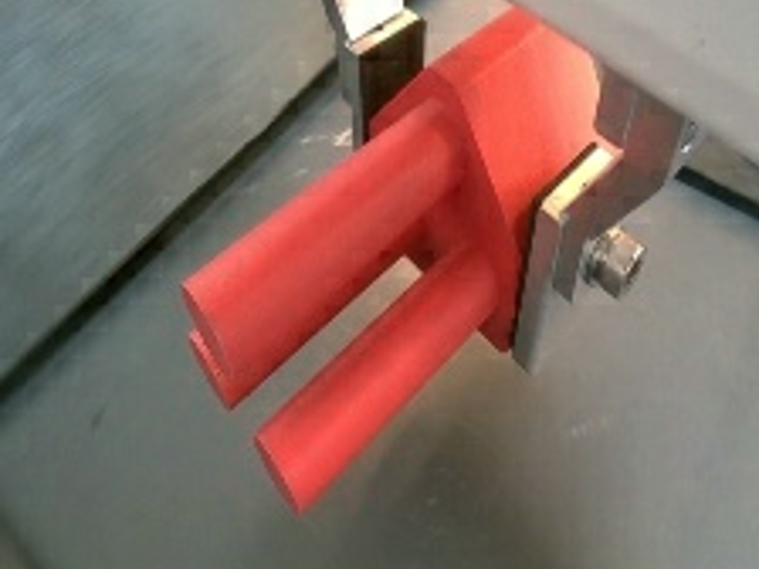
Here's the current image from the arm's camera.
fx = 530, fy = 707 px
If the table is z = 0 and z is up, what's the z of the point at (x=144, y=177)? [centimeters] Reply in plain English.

It's 2.0 cm up.

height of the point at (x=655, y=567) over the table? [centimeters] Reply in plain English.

It's 0.0 cm up.

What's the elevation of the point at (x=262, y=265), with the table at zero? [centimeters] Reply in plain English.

It's 9.0 cm up.

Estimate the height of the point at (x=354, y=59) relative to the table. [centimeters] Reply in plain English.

Its height is 8.8 cm.

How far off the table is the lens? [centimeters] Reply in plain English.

The camera is at 16.1 cm.

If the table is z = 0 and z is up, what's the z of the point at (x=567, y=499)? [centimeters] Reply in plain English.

It's 0.0 cm up.

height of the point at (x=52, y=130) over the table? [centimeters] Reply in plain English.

It's 4.0 cm up.

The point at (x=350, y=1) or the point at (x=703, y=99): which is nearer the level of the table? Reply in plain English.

It's the point at (x=350, y=1).

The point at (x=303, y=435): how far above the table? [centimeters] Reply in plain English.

It's 7.1 cm up.

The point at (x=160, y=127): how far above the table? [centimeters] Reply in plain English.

Its height is 2.6 cm.

